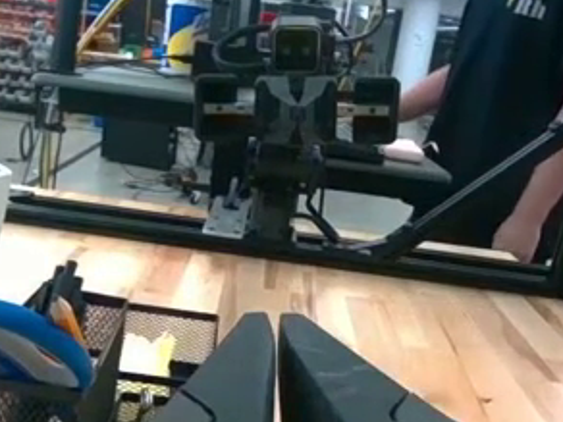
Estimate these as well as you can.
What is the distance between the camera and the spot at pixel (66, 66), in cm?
Around 108.9 cm.

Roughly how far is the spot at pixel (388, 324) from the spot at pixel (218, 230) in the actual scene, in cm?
~23.2 cm

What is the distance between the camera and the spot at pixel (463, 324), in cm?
Estimated at 59.8 cm.

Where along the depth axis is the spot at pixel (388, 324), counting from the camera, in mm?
573 mm.

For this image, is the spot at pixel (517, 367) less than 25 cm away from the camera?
no

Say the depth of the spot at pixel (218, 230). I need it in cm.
The depth is 71.2 cm.

